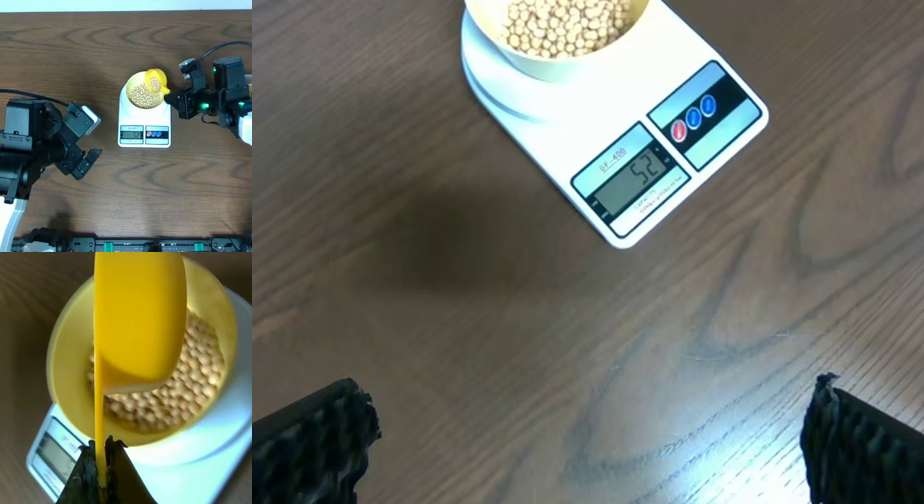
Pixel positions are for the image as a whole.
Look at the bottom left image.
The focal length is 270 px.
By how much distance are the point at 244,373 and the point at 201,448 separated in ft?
0.17

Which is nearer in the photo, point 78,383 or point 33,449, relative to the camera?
point 78,383

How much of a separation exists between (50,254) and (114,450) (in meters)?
0.35

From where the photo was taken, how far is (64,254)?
0.34 meters

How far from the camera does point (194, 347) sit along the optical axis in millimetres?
183

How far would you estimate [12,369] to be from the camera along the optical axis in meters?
0.33

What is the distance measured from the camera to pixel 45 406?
0.29 meters

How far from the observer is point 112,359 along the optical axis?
9.0cm

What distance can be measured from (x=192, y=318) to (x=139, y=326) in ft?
0.34

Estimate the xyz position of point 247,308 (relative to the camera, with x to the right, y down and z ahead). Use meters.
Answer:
(0.079, -0.046, 0.188)

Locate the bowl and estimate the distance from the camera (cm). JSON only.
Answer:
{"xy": [59, 354], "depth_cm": 19.1}

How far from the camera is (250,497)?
189 millimetres

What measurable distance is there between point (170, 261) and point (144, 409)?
0.11 meters

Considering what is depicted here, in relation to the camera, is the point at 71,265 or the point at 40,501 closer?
the point at 40,501

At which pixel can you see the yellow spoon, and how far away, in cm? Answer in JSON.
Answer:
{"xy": [139, 304], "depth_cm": 9.1}

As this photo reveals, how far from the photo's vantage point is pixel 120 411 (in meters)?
0.19

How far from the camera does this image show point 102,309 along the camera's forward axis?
3.47 inches

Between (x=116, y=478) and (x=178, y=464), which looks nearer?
(x=116, y=478)

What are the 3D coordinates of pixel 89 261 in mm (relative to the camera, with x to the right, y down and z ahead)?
(-44, -139, 319)
